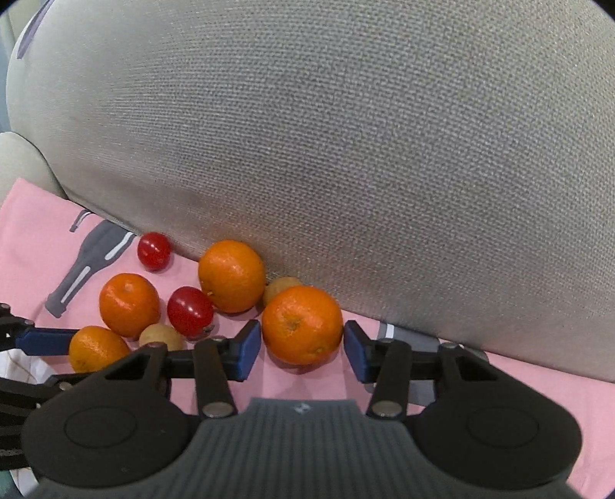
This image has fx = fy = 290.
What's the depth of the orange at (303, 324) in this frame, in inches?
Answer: 5 inches
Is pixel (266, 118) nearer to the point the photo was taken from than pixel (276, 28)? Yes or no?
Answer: no
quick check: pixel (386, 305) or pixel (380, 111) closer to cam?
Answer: pixel (380, 111)
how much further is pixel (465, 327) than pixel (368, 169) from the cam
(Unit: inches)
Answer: 1 inch
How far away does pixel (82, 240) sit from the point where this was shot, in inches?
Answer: 8 inches
